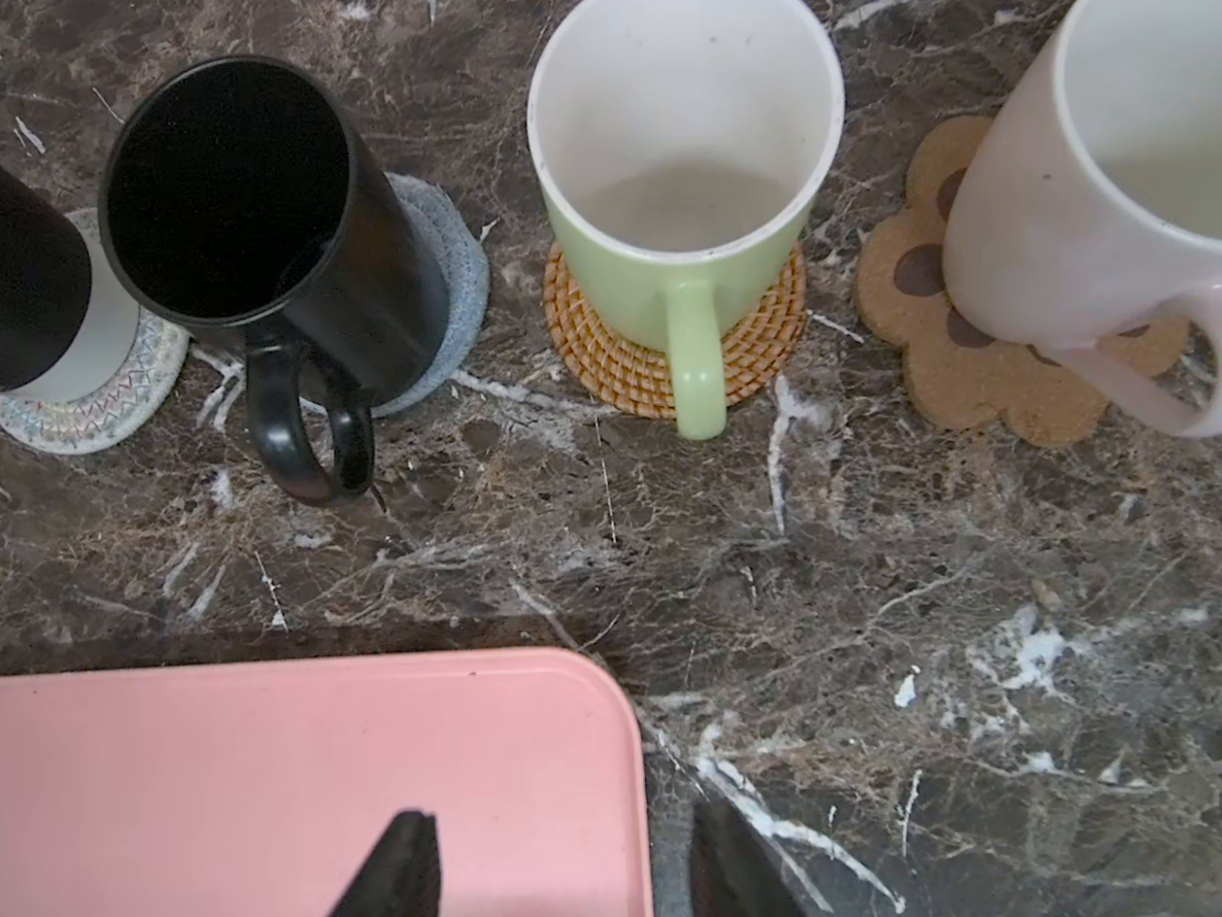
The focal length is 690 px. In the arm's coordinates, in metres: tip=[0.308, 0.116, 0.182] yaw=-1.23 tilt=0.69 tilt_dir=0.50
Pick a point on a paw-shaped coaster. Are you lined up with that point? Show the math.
Paw-shaped coaster: at (975, 380)
Spot straight below the gripper: (623, 703)
Offset right in the picture ≈ 0.133 m
Offset up in the picture ≈ 0.112 m
Picture right, in the arm's axes = (cos(yaw), sin(yaw)) = (cos(-1.23), sin(-1.23)) = (0.334, -0.942)
Picture up, in the arm's axes = (-sin(yaw), cos(yaw)) = (0.942, 0.334)
Move = offset right * picture right + offset up * picture up = 0.133 * (0.334, -0.942) + 0.112 * (0.942, 0.334) = (0.150, -0.088) m
New position = tip + move = (0.308, 0.116) + (0.150, -0.088) = (0.458, 0.028) m
Distance to move = sqrt(0.150^2 + (-0.088)^2) = 0.174 m
Lined up (within 0.02 m)? 0.174 >= 0.02, so no
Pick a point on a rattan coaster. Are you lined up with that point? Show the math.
Rattan coaster: at (624, 371)
Spot straight below the gripper: (623, 703)
Offset right in the picture ≈ 0.001 m
Offset up in the picture ≈ 0.119 m
Picture right, in the arm's axes = (cos(yaw), sin(yaw)) = (cos(-1.23), sin(-1.23)) = (0.334, -0.942)
Picture up, in the arm's axes = (-sin(yaw), cos(yaw)) = (0.942, 0.334)
Move = offset right * picture right + offset up * picture up = 0.001 * (0.334, -0.942) + 0.119 * (0.942, 0.334) = (0.112, 0.039) m
New position = tip + move = (0.308, 0.116) + (0.112, 0.039) = (0.420, 0.155) m
Distance to move = sqrt(0.112^2 + 0.039^2) = 0.119 m
Lined up (within 0.02 m)? 0.119 >= 0.02, so no
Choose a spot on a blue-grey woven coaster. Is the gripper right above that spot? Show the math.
Blue-grey woven coaster: at (467, 242)
Spot straight below the gripper: (623, 703)
Offset right in the picture ≈ -0.066 m
Offset up in the picture ≈ 0.173 m
Picture right, in the arm's axes = (cos(yaw), sin(yaw)) = (cos(-1.23), sin(-1.23)) = (0.334, -0.942)
Picture up, in the arm's axes = (-sin(yaw), cos(yaw)) = (0.942, 0.334)
Move = offset right * picture right + offset up * picture up = -0.066 * (0.334, -0.942) + 0.173 * (0.942, 0.334) = (0.141, 0.120) m
New position = tip + move = (0.308, 0.116) + (0.141, 0.120) = (0.449, 0.236) m
Distance to move = sqrt(0.141^2 + 0.120^2) = 0.185 m
Lined up (within 0.02 m)? 0.185 >= 0.02, so no
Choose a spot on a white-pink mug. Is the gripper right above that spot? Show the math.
White-pink mug: at (1209, 131)
Spot straight below the gripper: (623, 703)
Offset right in the picture ≈ 0.179 m
Offset up in the picture ≈ 0.163 m
Picture right, in the arm's axes = (cos(yaw), sin(yaw)) = (cos(-1.23), sin(-1.23)) = (0.334, -0.942)
Picture up, in the arm's axes = (-sin(yaw), cos(yaw)) = (0.942, 0.334)
Move = offset right * picture right + offset up * picture up = 0.179 * (0.334, -0.942) + 0.163 * (0.942, 0.334) = (0.213, -0.114) m
New position = tip + move = (0.308, 0.116) + (0.213, -0.114) = (0.521, 0.002) m
Distance to move = sqrt(0.213^2 + (-0.114)^2) = 0.242 m
Lined up (within 0.02 m)? 0.242 >= 0.02, so no
